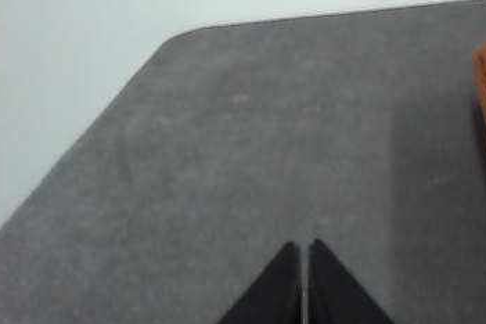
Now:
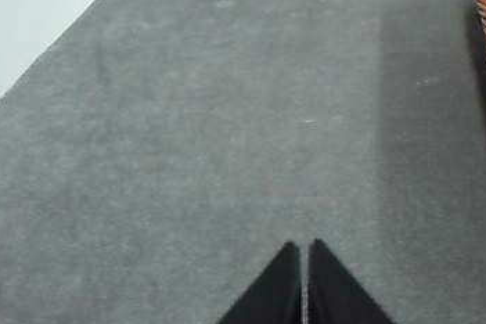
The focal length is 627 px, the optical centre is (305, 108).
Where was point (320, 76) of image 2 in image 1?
[334, 175]
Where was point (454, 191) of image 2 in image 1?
[468, 298]
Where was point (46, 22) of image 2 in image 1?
[68, 110]
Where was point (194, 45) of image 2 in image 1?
[212, 141]
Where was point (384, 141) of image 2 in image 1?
[397, 244]
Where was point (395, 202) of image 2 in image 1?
[410, 310]
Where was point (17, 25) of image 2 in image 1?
[40, 113]
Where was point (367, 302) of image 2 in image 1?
on the gripper
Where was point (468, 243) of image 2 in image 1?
out of view
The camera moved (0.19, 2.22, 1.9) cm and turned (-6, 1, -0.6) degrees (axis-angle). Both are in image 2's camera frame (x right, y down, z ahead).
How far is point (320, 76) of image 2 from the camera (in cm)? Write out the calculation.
In image 1: (334, 175)
Lens distortion: small
Without the rotation = (334, 175) rotated by (6, -1, 0.6) degrees = (323, 109)
Parallax in y = 109 - 76 = 33 px
Pixels from centre = 109 - 108 = 1 px
Depth = (focal length × move down - pixels from centre × move ahead) / parallax = (627 × 2.22 - 1 × 1.9) / 33 = (1391.94 - 1.9) / 33 = 1390.04 / 33 = 42.1 cm
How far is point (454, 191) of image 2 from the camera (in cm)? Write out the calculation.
In image 1: (468, 298)
Lens distortion: small
Without the rotation = (468, 298) rotated by (6, -1, 0.6) degrees = (451, 229)
Parallax in y = 229 - 191 = 38 px
Pixels from centre = 229 - 108 = 121 px
Depth = (focal length × move down - pixels from centre × move ahead) / parallax = (627 × 2.22 - 121 × 1.9) / 38 = (1391.94 - 229.9) / 38 = 1162.04 / 38 = 30.6 cm
